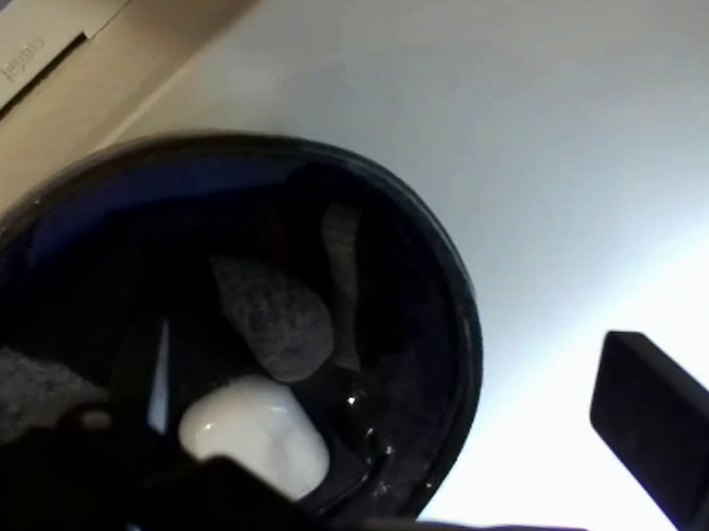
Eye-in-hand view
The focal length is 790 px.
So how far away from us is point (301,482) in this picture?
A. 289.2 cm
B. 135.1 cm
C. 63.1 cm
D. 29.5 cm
D. 29.5 cm

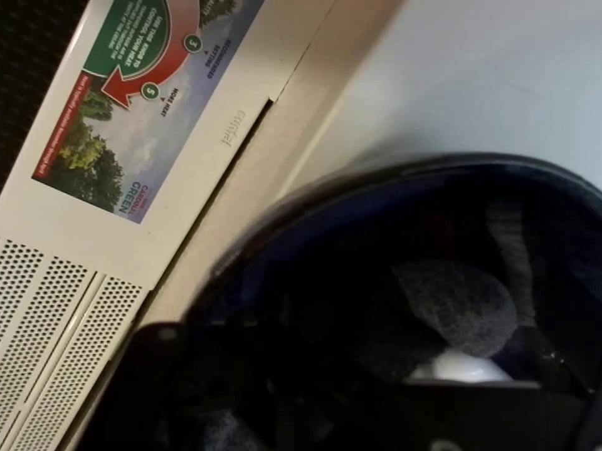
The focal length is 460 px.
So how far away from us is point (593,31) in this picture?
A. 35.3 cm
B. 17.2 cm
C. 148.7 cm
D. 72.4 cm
B. 17.2 cm

